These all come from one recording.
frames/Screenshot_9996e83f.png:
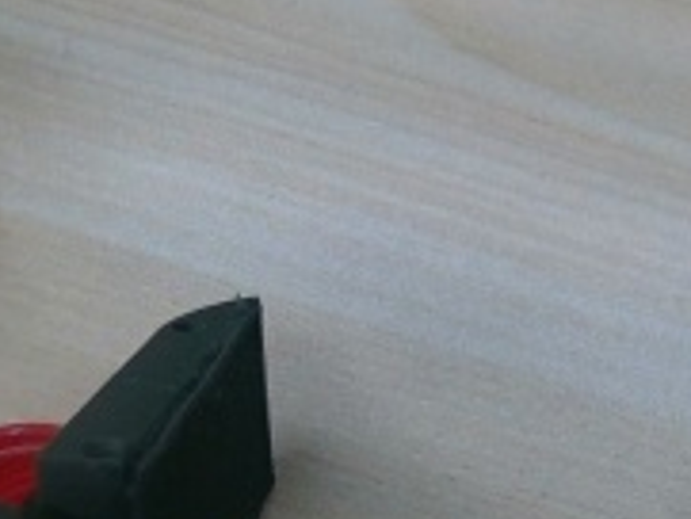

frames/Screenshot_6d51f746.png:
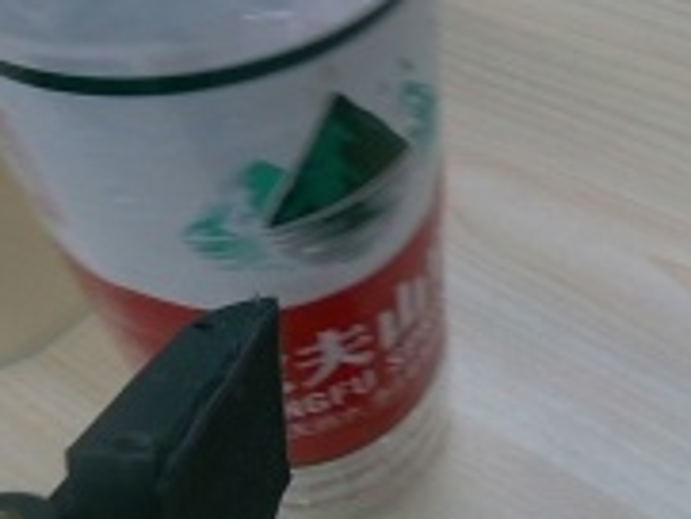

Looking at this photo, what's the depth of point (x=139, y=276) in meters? 0.118 m.
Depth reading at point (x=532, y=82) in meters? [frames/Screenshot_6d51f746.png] 0.273 m.
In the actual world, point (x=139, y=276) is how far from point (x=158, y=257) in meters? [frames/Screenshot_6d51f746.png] 0.012 m.
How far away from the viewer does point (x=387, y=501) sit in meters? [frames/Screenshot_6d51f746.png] 0.184 m.
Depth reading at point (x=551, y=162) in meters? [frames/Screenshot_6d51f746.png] 0.248 m.
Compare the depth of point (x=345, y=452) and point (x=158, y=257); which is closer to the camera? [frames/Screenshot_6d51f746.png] Point (x=158, y=257).
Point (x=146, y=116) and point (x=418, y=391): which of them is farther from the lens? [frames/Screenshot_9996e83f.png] Point (x=146, y=116).
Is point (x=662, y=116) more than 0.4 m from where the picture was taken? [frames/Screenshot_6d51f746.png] No.
